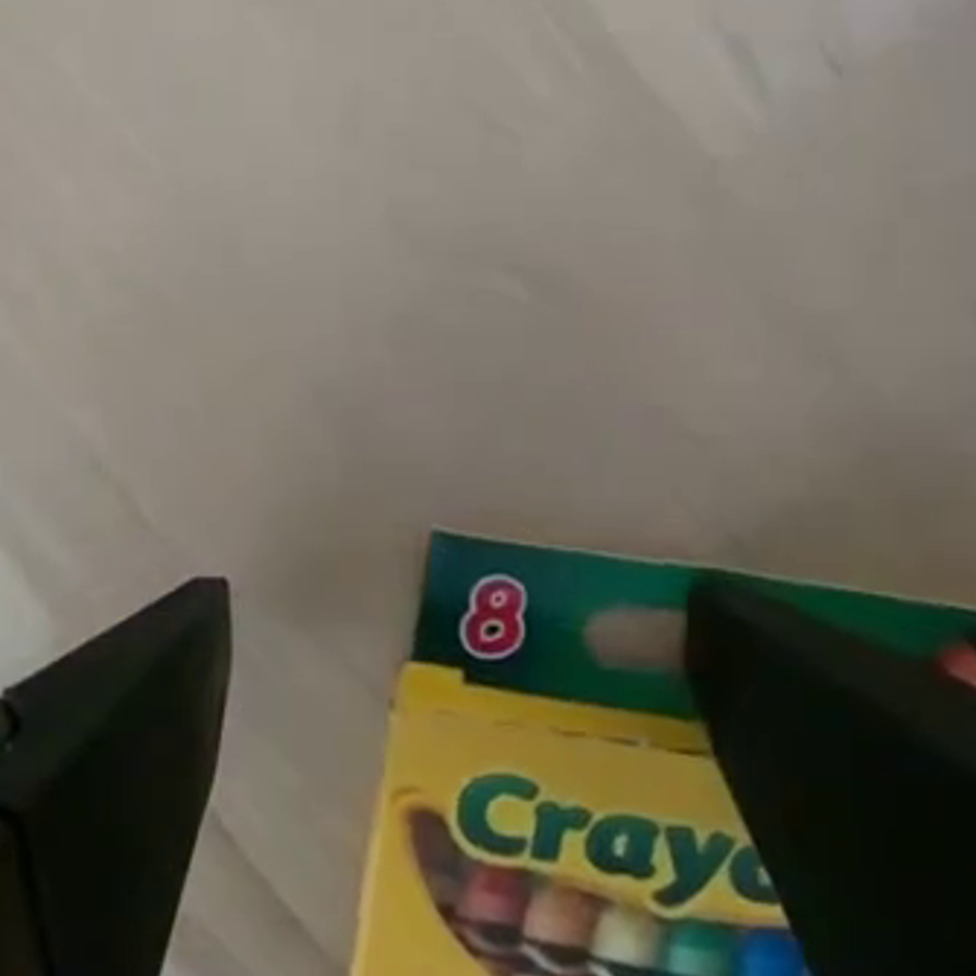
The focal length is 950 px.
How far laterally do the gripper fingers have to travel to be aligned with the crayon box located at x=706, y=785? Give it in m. Right 0.025 metres
